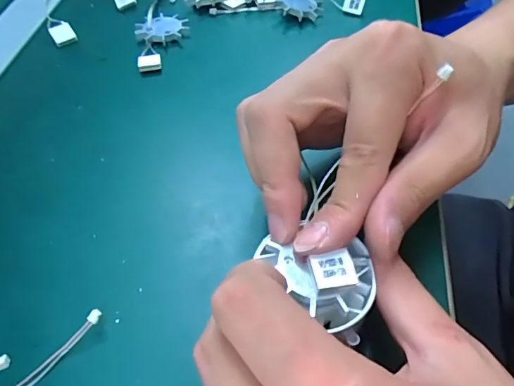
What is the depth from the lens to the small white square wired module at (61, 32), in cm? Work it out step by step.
Edge pixels: (60, 21), (71, 42)
True size parallel to the image plane ~ 1.8 cm
Size in the image = sqrt((71 - 60)**2 + (42 - 21)**2) = 24 px
Focal length ~ 430 px
Depth = focal length * true size / size in the image = 430 * 1.8 / 24 = 32.2 cm
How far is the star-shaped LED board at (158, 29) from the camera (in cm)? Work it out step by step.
Edge pixels: (135, 25), (187, 32)
True size parallel to the image plane ~ 4.1 cm
Size in the image = sqrt((187 - 135)**2 + (32 - 25)**2) = 52 px
Depth = focal length * true size / size in the image = 430 * 4.1 / 52 = 33.9 cm
